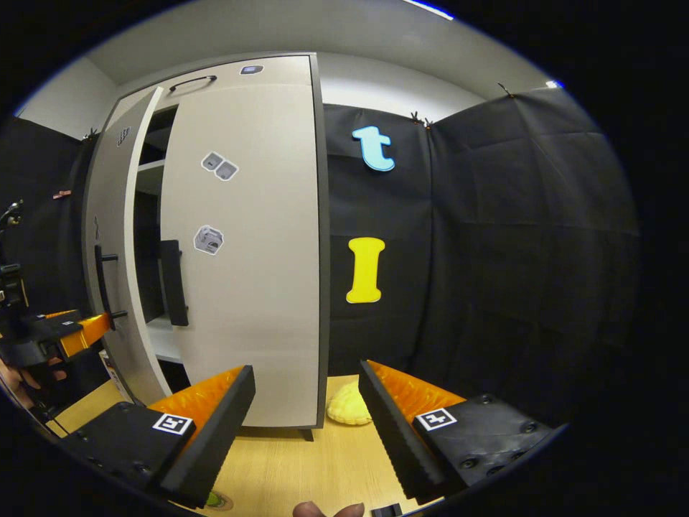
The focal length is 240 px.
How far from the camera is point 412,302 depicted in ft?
3.691

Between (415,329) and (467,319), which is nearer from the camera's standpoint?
(467,319)

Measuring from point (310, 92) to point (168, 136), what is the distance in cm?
45.5

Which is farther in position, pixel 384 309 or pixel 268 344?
pixel 384 309

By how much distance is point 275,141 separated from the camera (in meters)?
0.308

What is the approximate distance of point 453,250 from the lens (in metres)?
1.000

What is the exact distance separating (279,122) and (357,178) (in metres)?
0.728

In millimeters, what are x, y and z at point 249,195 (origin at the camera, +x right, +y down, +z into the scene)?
(-136, -107, 306)

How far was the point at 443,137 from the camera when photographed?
39.18 inches

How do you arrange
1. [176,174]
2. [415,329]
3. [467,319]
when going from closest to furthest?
[176,174] < [467,319] < [415,329]

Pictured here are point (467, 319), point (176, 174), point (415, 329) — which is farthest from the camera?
point (415, 329)

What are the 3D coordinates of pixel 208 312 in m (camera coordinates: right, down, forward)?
(-0.209, 0.097, 0.304)

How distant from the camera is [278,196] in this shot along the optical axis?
0.318 m

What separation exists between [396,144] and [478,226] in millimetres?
611

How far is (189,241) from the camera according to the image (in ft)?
0.940

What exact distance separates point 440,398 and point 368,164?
1074 millimetres

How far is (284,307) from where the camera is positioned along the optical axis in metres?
0.337

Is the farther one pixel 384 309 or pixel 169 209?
pixel 384 309

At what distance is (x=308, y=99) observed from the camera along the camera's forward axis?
0.315 m

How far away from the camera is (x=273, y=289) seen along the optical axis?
12.95 inches

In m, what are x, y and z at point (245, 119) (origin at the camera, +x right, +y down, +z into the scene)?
(-0.148, -0.265, 0.291)

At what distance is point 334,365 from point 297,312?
34.20 inches

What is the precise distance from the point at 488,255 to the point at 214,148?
3.205ft
